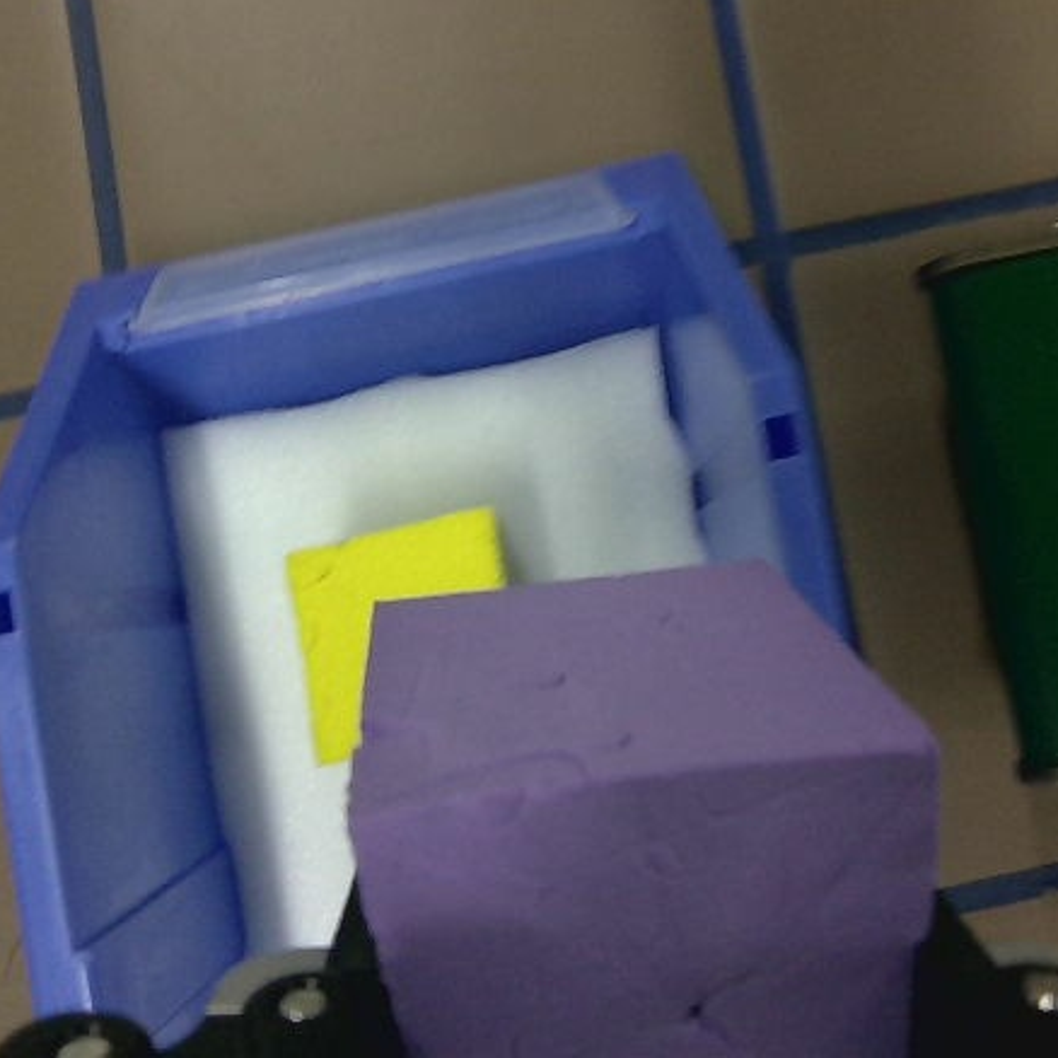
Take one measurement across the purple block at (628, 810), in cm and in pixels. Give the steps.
Actual size ≈ 5.8 cm
Edges: (351, 810), (938, 810)
Size in pixels = 938 - 351 = 587 px
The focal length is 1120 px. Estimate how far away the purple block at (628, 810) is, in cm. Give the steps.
Distance = focal length · actual size / size in pixels = 1120 · 5.8 / 587 = 11.1 cm
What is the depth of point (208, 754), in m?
0.365
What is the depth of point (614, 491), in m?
0.372
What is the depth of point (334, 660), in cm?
31.8
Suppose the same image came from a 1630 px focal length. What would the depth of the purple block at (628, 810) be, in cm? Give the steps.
Distance = focal length · actual size / size in pixels = 1630 · 5.8 / 587 = 16.1 cm
